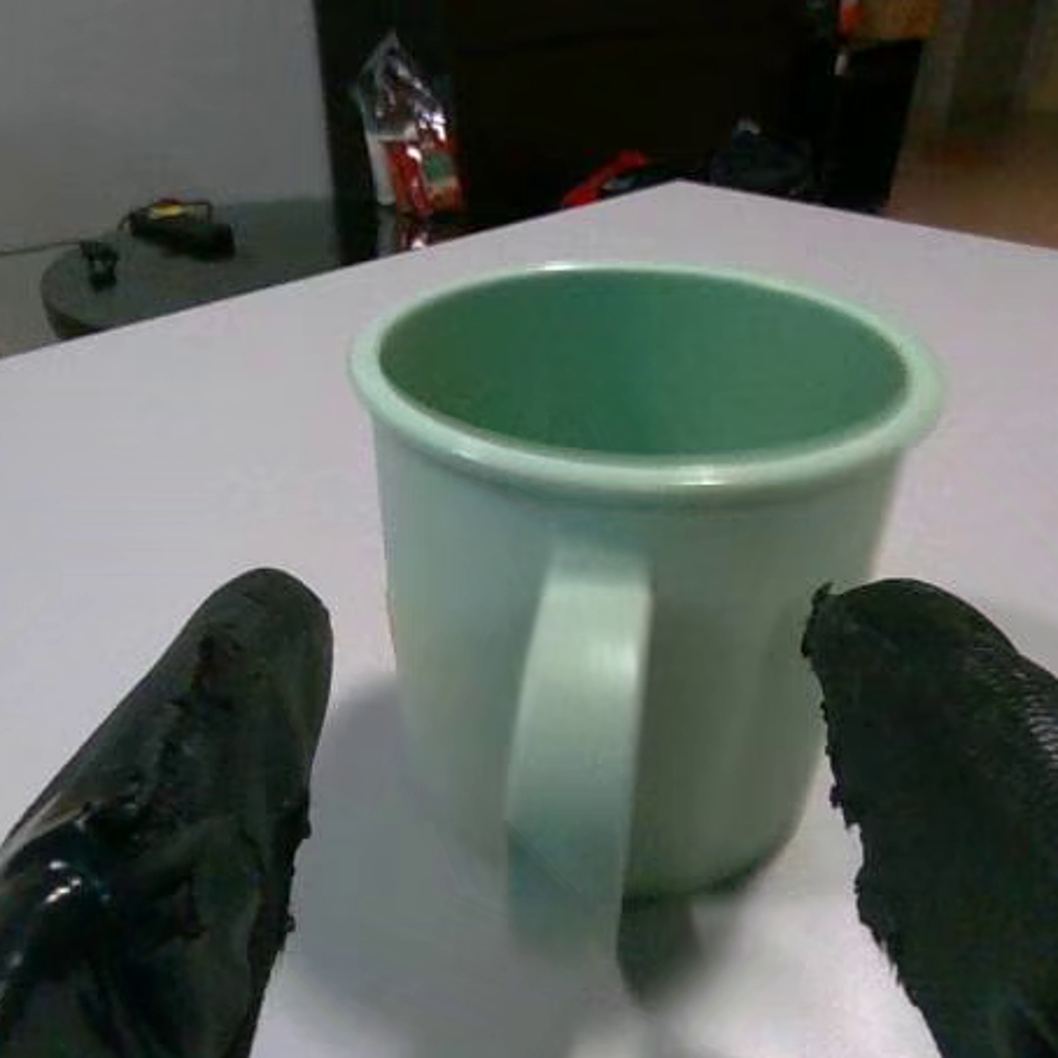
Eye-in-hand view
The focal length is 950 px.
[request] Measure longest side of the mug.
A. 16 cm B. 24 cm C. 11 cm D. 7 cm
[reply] C.
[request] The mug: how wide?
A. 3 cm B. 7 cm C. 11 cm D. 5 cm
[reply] B.
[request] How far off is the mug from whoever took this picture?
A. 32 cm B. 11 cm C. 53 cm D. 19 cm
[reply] D.
